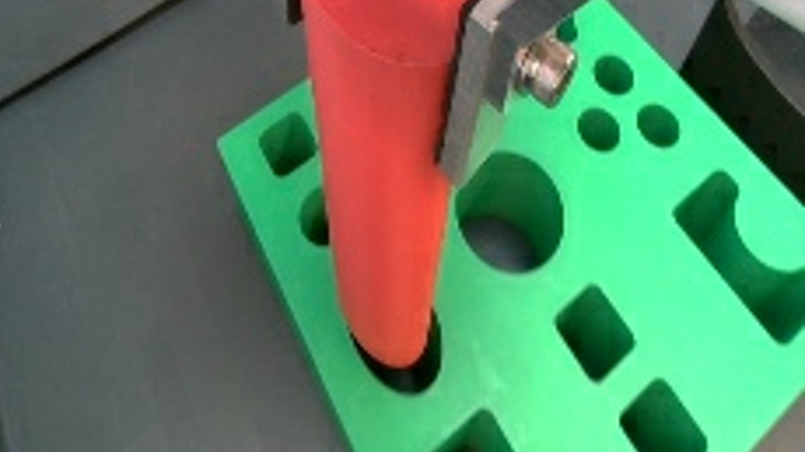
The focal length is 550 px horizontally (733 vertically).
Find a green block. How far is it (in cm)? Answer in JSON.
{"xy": [596, 397], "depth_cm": 23.0}
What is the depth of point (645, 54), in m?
0.304
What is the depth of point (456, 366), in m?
0.239
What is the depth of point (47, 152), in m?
0.359
